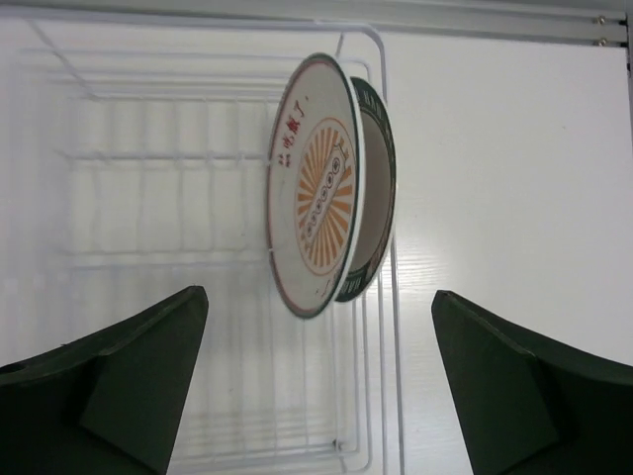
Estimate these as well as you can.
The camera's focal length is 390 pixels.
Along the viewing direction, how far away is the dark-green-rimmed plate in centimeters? 24.2
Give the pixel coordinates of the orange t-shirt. Can't see any orange t-shirt
